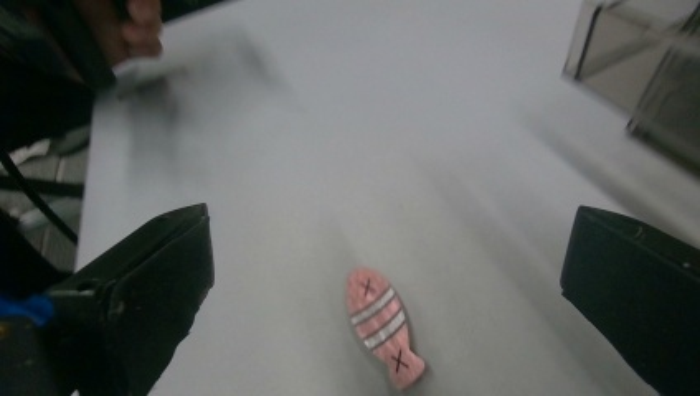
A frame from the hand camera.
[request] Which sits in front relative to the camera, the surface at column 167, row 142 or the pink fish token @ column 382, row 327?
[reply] pink fish token @ column 382, row 327
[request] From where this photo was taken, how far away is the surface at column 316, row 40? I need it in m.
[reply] 0.332
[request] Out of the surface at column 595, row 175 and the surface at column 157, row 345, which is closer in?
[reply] surface at column 157, row 345
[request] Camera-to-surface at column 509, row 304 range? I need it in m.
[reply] 0.157
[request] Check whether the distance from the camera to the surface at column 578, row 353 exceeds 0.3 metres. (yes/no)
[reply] No.
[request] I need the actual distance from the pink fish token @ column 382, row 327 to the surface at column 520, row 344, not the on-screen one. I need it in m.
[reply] 0.058
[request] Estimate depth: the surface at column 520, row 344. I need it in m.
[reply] 0.147
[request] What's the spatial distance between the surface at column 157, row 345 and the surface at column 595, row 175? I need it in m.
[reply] 0.209
